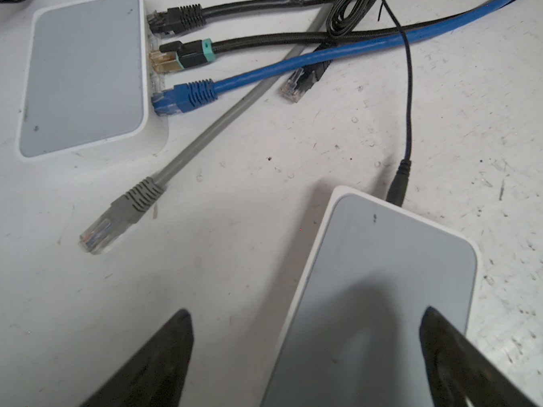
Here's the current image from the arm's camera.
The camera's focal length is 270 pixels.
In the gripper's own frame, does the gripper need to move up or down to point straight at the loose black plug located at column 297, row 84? Up
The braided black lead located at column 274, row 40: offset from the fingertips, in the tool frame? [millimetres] Left: 16 millimetres, up: 77 millimetres, forward: 131 millimetres
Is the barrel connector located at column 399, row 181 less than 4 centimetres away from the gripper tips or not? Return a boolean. False
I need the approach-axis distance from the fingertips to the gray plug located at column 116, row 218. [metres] Roughly 0.054 metres
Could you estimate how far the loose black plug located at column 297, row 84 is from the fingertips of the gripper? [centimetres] Roughly 12.3 centimetres
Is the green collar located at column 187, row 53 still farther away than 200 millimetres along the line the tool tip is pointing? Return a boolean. False
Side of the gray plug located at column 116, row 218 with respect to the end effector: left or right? Left
